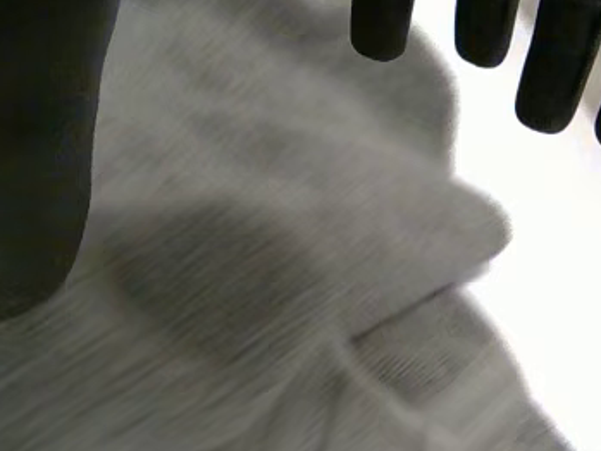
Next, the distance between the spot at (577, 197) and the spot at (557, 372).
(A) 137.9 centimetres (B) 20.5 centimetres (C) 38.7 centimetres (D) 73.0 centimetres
(B)
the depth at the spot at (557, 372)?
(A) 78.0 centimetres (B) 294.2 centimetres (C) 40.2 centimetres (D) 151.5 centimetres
(C)
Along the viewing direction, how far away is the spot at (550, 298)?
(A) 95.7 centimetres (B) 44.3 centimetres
(B)
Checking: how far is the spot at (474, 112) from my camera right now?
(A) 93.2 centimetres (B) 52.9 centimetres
(B)
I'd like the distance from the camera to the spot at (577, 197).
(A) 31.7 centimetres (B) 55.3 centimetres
(B)
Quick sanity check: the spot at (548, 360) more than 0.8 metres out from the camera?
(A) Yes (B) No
(B)
